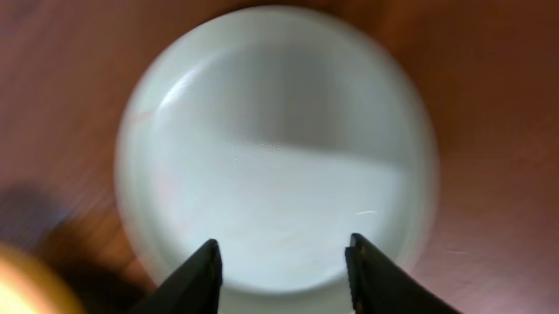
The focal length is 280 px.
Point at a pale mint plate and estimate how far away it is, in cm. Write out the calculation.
Position in the image: (279, 149)
Endpoints: (116, 160), (437, 160)
Apparent size = 437 - 116 = 321 px
Physical size ≈ 21.6 cm
Distance = focal length × physical size / apparent size = 280 × 21.6 / 321 = 18.8 cm
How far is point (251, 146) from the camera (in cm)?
17.8
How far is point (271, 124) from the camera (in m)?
0.17
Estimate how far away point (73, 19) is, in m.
0.22
